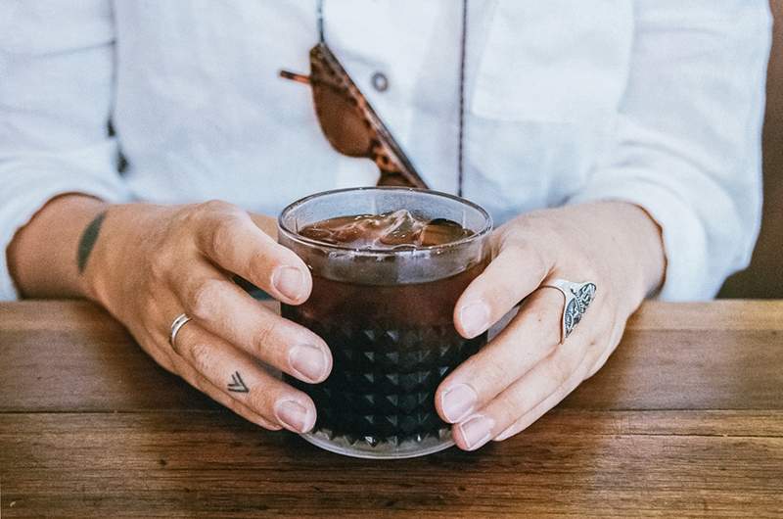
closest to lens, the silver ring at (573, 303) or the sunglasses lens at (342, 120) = silver ring
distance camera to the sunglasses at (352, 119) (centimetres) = 56.5
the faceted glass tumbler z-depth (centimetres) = 35.5
